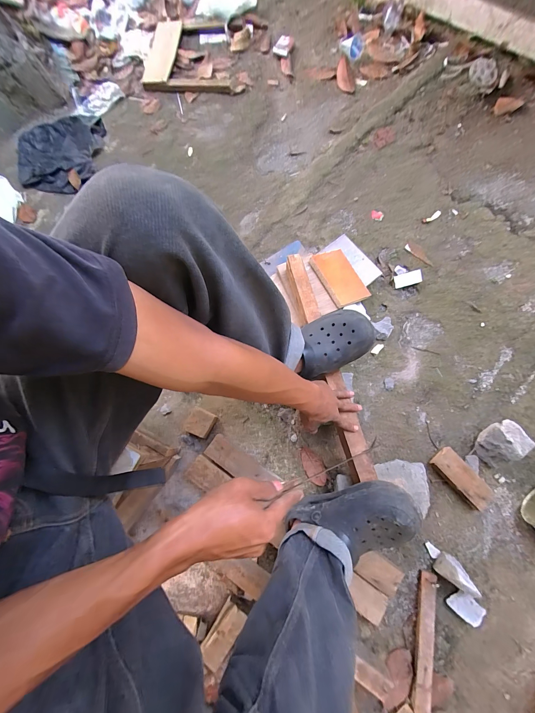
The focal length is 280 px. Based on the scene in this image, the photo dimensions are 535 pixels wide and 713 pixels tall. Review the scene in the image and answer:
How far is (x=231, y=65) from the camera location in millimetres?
1119

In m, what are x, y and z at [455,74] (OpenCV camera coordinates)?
(0.695, -1.040, 1.035)

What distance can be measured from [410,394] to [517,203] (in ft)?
2.380

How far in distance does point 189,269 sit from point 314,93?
130.6cm

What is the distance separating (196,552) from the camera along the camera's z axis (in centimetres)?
27.0

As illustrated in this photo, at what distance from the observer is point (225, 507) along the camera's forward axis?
0.287 m

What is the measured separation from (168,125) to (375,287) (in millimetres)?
967

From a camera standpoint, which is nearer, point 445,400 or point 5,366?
point 5,366

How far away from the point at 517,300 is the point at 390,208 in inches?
17.83

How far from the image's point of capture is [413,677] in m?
0.564

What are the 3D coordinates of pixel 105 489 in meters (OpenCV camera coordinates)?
(-0.208, 0.170, 0.359)

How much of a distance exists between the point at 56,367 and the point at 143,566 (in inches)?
7.50

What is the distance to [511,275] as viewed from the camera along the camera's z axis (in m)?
0.805

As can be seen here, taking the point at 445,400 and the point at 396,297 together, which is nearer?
the point at 445,400

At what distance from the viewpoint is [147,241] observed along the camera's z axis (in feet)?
0.724

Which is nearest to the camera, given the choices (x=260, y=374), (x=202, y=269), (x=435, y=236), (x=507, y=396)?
(x=202, y=269)

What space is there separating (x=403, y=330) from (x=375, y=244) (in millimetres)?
285

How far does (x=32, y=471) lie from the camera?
30.1cm

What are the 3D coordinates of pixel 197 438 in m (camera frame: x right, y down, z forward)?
(-0.182, 0.213, 0.726)

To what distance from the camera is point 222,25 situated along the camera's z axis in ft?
4.078

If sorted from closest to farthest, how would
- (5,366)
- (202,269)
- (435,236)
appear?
(5,366)
(202,269)
(435,236)

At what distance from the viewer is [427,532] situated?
0.647 metres

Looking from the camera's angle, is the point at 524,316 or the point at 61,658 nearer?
the point at 61,658
